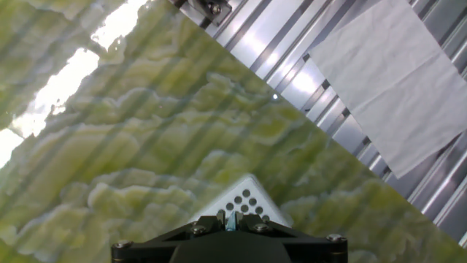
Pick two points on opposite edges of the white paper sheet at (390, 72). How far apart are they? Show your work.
Real span ≈ 18.5 cm
Endpoints: (353, 20), (443, 146)
Span in the image = √((443 - 353)² + (146 - 20)²) = 155 px
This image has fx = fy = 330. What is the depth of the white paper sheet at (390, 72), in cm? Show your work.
Distance from the camera = focal length · real span / span in the image = 330 · 18.5 / 155 = 39.4 cm
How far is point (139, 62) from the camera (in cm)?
38.9
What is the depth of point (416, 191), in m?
0.391
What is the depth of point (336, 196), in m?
0.387
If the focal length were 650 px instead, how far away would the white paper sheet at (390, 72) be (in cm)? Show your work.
Distance from the camera = focal length · real span / span in the image = 650 · 18.5 / 155 = 77.6 cm
